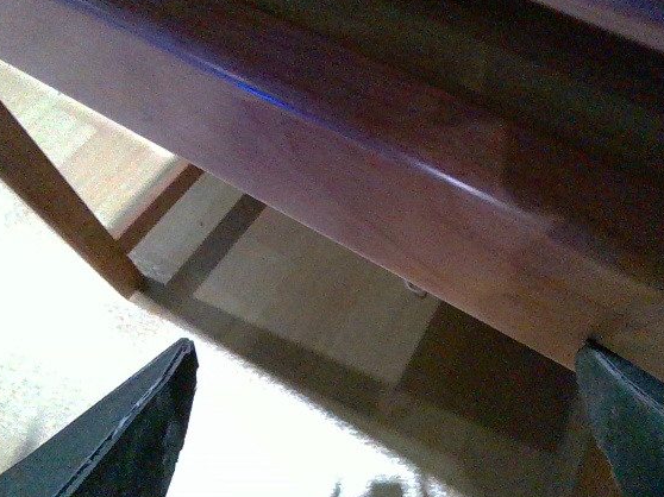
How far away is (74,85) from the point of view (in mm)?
141

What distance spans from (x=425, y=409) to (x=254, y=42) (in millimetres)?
688

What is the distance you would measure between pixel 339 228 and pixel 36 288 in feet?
2.91

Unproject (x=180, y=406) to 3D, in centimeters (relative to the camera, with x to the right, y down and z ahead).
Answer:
(-2.9, 3.1, 9.2)

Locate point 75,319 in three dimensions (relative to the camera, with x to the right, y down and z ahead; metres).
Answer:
(-0.429, 0.119, 0.802)

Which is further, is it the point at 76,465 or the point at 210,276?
the point at 210,276

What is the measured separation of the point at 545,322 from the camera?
104 millimetres

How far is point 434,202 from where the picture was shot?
0.09m

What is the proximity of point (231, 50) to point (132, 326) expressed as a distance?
77.4 cm

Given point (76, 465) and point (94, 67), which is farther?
point (94, 67)

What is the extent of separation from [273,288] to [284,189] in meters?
0.70

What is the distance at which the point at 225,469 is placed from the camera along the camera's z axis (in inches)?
26.60

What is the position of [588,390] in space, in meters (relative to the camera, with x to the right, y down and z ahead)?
(0.052, 0.029, 0.094)

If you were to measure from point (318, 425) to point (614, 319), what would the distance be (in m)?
0.67

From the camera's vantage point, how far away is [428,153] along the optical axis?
0.09 metres

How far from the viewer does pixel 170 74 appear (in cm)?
11.1

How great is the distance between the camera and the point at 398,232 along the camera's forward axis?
0.354 feet

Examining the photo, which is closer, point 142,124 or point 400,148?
point 400,148

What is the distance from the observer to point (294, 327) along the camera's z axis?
780mm

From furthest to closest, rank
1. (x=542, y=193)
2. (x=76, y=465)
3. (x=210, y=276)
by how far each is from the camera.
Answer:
(x=210, y=276) > (x=542, y=193) > (x=76, y=465)

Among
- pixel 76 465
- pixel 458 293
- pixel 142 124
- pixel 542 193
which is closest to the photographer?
pixel 76 465

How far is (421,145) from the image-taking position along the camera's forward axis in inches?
3.59

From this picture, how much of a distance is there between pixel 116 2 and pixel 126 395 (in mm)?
89
